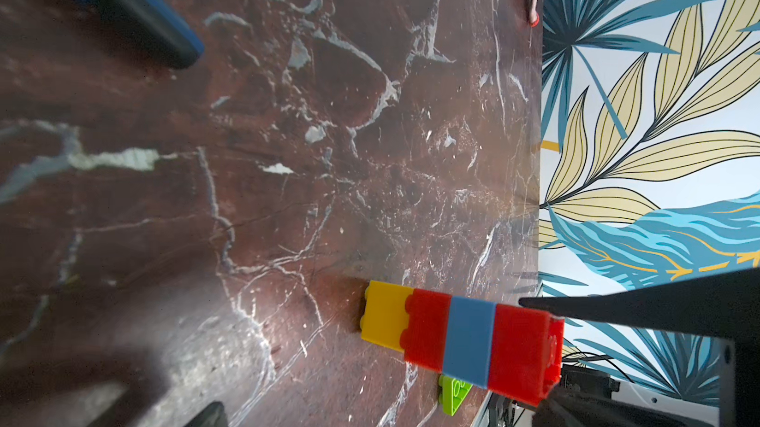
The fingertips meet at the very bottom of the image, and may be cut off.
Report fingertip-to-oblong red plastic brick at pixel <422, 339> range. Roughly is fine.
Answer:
0.05 meters
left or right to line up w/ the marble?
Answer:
left
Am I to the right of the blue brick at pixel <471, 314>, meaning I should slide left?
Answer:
no
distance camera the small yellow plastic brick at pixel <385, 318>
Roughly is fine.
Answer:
0.17 meters
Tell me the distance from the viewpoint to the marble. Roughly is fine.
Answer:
0.10 meters
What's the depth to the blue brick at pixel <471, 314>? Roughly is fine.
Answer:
0.13 meters
